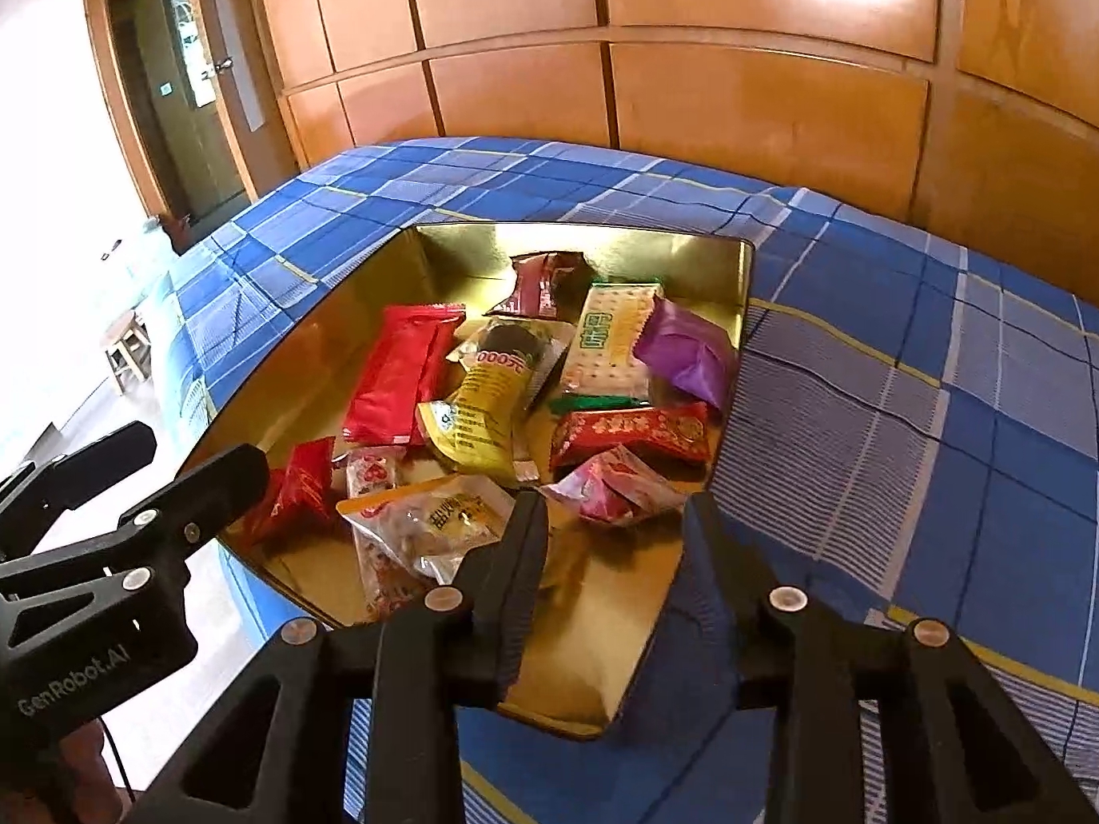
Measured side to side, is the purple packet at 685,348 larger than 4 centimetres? Yes
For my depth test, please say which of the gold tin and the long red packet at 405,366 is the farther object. The long red packet
